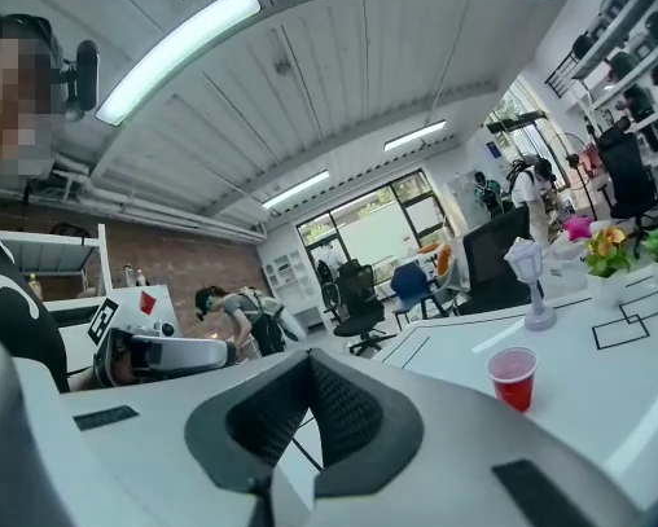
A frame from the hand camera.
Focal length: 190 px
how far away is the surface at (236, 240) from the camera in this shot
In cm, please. That's 393.6cm.
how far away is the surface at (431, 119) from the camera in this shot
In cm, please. That's 286.8cm.
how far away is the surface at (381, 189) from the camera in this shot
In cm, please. That's 445.7cm.
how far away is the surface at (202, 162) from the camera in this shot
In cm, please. That's 194.8cm.
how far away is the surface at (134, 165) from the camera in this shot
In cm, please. That's 136.8cm.
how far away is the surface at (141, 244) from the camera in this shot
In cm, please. That's 174.6cm.
